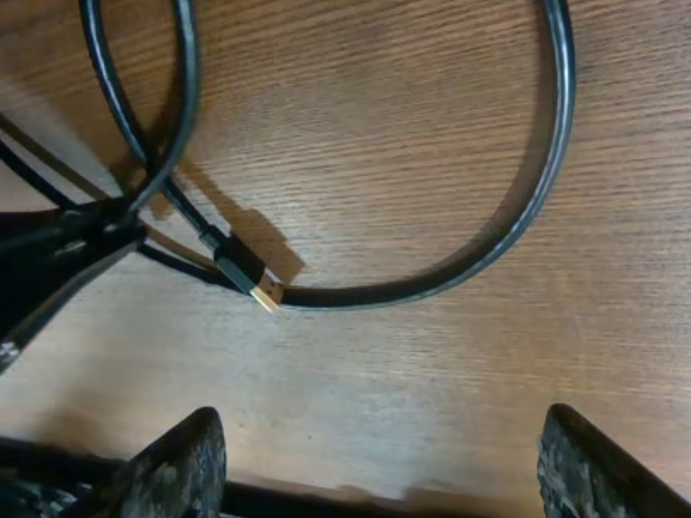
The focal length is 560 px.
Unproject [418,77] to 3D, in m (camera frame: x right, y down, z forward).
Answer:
(0.019, -0.048, 0.146)

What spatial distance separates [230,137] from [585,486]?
15.1 cm

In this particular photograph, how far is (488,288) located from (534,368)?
4.4cm

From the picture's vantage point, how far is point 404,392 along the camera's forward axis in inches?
9.88

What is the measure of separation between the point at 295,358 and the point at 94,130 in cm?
12.9

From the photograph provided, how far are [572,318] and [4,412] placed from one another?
0.504m

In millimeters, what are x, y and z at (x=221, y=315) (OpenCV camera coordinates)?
(-57, 26, 263)

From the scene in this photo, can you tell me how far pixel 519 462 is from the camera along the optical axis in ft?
0.838

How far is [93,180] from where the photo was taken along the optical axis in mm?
230

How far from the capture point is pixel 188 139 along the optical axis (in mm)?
193

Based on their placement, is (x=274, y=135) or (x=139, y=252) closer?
(x=274, y=135)

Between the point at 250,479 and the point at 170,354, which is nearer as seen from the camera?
the point at 170,354

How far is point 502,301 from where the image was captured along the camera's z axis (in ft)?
0.625

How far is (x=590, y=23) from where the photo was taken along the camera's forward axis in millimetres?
122

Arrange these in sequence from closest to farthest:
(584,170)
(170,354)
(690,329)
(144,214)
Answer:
(584,170) < (690,329) < (144,214) < (170,354)

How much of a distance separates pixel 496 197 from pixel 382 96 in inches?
1.76

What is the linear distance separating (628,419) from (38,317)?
0.217m

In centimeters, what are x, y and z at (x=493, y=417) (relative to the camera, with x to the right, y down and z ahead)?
(6.4, 6.9, 23.9)

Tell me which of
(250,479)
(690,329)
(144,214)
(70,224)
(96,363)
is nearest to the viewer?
(690,329)

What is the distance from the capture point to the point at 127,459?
46.6 cm

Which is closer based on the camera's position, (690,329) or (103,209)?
(690,329)

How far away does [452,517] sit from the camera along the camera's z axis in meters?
0.321

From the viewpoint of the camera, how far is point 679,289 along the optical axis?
0.160 metres
